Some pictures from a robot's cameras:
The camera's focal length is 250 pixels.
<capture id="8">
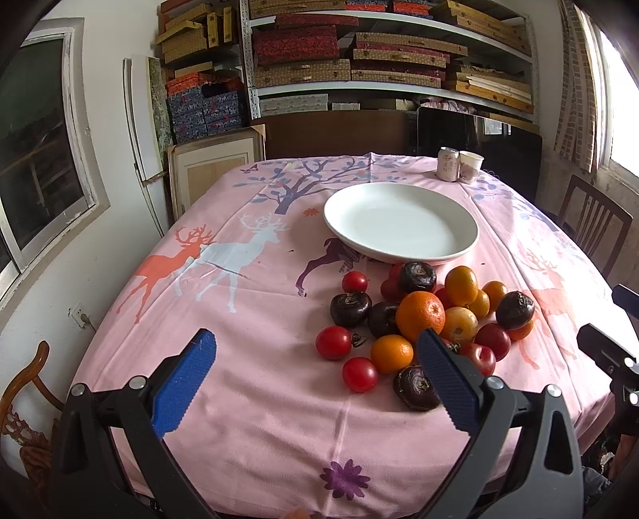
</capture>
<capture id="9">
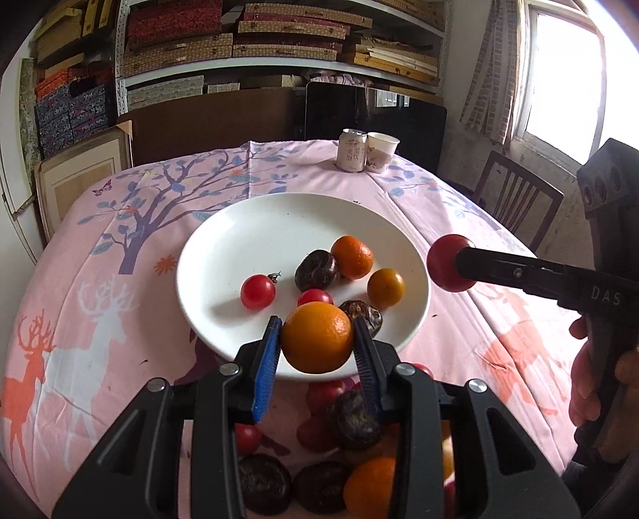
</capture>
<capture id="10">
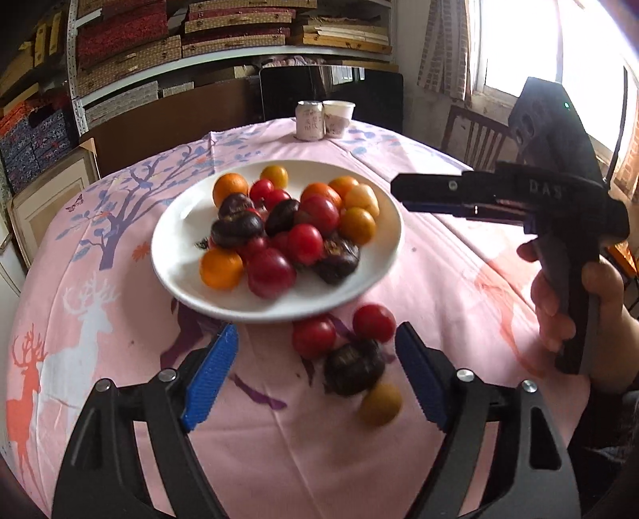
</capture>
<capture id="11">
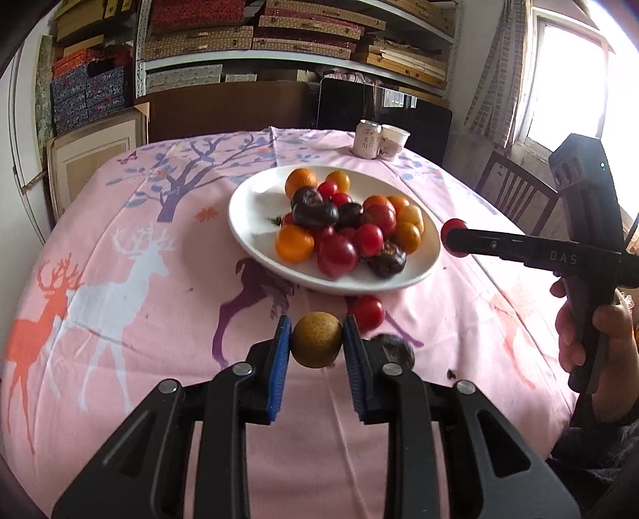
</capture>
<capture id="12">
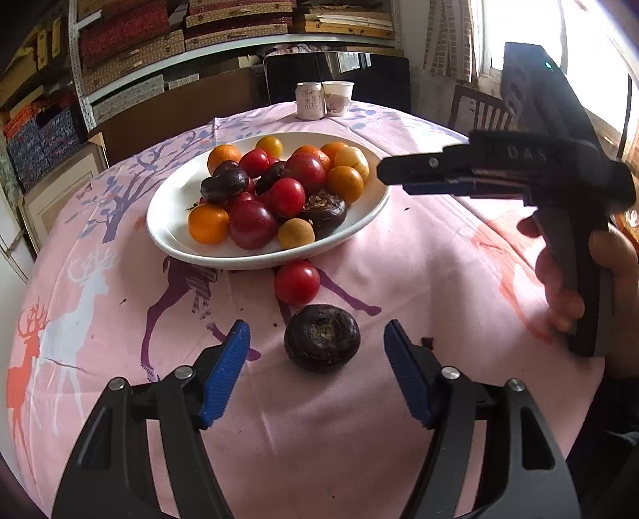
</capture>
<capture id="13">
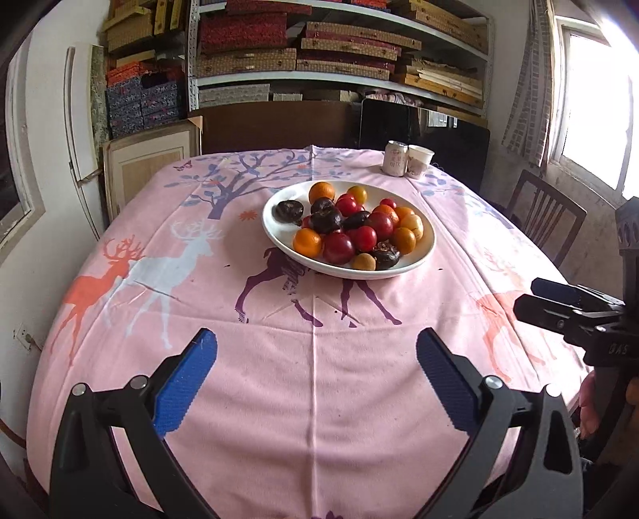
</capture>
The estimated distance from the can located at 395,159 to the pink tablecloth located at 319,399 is 23.6 inches.
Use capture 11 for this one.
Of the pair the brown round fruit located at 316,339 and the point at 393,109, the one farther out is the point at 393,109.
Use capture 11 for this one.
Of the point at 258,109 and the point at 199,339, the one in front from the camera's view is the point at 199,339.
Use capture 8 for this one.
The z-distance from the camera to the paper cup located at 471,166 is 21.4 inches.
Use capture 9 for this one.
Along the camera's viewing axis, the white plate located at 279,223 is 12.6 inches out.
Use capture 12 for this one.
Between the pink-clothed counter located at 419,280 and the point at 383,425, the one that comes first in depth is the point at 383,425.
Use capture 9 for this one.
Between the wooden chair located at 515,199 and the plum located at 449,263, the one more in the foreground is the plum.
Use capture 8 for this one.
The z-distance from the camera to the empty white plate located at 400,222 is 15.9 inches.
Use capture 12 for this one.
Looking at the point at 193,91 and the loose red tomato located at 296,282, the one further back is the point at 193,91.
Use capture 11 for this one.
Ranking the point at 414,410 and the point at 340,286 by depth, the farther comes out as the point at 340,286.
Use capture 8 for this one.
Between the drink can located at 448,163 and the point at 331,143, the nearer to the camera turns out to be the drink can located at 448,163.
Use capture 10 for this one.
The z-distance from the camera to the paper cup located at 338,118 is 19.1 inches.
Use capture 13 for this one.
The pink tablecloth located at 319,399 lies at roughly 7.1 inches from the camera.
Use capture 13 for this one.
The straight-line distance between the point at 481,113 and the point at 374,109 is 36.8 inches.
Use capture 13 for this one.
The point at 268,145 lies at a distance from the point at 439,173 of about 36.4 inches.
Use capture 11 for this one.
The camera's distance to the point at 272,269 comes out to 7.9 inches.
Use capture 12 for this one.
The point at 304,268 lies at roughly 6.4 inches from the camera.
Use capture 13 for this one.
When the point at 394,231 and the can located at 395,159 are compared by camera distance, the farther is the can located at 395,159.
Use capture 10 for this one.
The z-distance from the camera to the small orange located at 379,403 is 4.8 inches.
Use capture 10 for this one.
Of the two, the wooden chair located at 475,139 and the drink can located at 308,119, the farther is the wooden chair.
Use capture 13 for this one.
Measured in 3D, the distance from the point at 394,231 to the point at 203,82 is 51.9 inches.
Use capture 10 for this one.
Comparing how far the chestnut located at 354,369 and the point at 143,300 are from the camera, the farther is the point at 143,300.
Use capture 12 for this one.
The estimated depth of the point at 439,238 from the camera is 8.1 inches.
